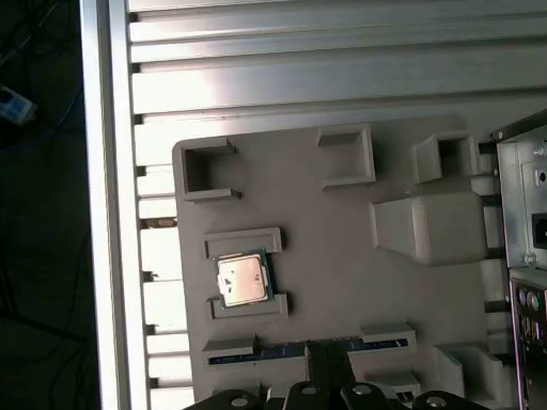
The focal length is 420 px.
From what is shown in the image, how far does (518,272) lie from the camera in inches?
11.22

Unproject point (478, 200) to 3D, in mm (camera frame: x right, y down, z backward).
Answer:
(84, -2, -168)

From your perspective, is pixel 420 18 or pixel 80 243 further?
pixel 80 243

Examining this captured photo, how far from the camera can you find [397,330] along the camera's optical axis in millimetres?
287

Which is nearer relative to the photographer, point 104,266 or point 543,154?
point 543,154

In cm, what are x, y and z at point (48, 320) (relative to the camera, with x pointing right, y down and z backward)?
(-61.5, 31.7, -118.6)

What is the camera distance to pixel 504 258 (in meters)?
0.306

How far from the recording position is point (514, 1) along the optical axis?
31.0 cm

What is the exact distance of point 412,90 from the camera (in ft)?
1.028

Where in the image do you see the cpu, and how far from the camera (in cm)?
[243, 281], 29.9 cm

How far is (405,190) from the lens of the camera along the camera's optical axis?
30.6 centimetres

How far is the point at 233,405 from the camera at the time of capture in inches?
4.15

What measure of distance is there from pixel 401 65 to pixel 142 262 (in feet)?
0.808

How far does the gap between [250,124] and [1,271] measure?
1162 millimetres

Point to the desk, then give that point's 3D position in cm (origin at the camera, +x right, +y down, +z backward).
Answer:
(328, 43), at (4.2, -12.3, -31.8)

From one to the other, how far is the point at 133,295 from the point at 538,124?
30.1cm

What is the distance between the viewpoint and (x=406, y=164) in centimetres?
30.6

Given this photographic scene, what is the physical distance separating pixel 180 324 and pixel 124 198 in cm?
10.4

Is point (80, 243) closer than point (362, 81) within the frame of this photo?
No
